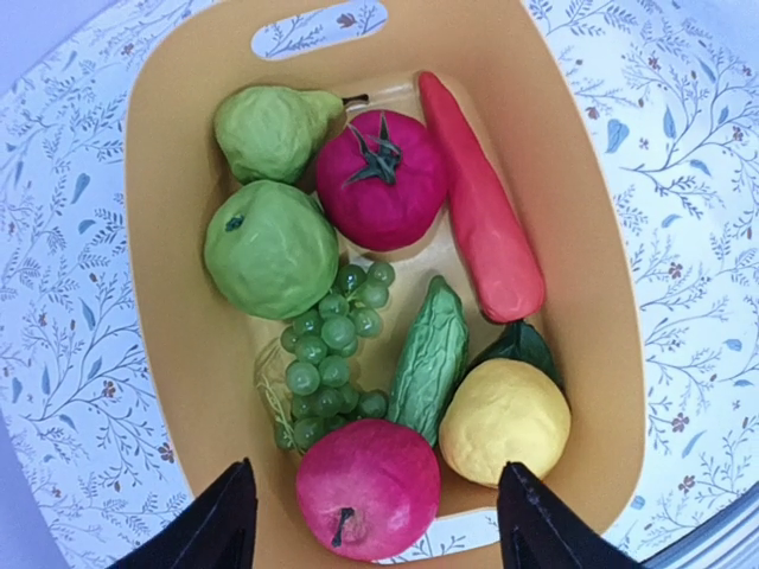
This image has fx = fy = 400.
### To crop this photo so the yellow lemon stays in but the red apple is cut off, which side should I trim from, right or left?
Left

### If I'm facing the camera, should I look to my left or right of the red apple to find the yellow lemon?
Left

